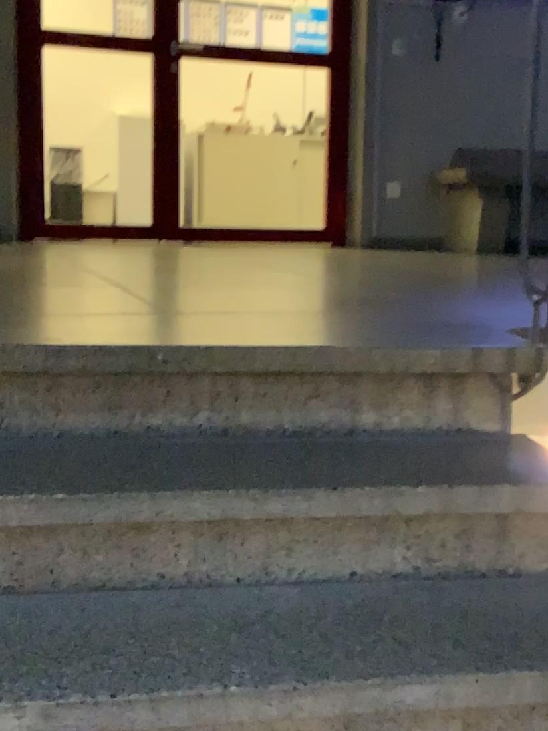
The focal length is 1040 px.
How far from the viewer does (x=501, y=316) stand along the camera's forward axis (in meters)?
2.22

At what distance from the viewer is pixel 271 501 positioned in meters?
1.61

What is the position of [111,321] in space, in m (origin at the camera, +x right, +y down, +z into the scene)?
(-0.32, -0.09, 2.08)

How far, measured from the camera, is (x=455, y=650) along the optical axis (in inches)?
56.5

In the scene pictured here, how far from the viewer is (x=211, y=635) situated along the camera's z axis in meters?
1.48

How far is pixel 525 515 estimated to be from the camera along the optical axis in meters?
1.66

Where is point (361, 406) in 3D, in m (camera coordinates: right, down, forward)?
(0.16, 0.07, 1.91)

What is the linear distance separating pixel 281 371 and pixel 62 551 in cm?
51

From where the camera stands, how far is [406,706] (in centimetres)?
137

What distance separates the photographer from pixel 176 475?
1.65 meters

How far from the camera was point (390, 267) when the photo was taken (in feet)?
10.9

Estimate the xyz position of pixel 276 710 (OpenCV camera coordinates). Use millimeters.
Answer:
(4, 439, 1350)

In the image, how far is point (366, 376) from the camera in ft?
6.27
